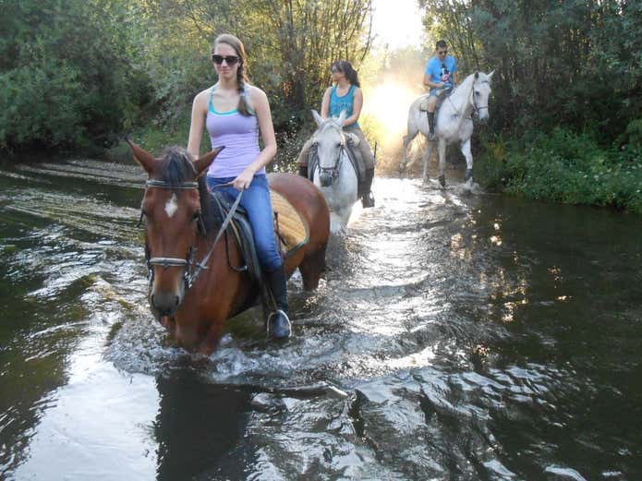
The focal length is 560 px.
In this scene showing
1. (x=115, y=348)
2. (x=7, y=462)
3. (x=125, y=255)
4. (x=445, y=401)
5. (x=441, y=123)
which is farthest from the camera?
(x=441, y=123)

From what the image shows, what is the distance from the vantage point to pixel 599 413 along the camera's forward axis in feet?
12.8

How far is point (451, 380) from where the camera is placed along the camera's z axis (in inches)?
171

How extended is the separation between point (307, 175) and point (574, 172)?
269 inches

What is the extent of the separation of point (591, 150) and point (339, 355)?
10.6m

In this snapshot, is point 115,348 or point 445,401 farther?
point 115,348

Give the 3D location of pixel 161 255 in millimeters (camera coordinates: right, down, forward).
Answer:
(-971, 90, 3370)

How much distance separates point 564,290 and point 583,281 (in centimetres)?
48

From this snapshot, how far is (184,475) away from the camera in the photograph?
128 inches

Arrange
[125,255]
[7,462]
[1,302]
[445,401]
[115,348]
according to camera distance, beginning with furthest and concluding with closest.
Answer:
[125,255], [1,302], [115,348], [445,401], [7,462]

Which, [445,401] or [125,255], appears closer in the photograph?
[445,401]

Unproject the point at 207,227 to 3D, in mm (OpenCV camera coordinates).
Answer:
(-785, -89, 3835)

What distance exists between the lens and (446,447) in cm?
352

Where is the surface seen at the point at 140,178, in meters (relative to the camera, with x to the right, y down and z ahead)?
(-5.13, -1.76, 15.79)

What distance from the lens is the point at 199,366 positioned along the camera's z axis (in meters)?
4.25

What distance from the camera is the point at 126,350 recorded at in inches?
190

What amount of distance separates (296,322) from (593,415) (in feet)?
8.99

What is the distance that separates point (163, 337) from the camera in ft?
16.3

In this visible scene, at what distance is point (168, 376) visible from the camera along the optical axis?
14.4 feet

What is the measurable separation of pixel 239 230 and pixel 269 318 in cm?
86

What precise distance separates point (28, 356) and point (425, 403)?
3328mm

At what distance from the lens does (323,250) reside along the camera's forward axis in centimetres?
625

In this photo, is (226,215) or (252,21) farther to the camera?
(252,21)
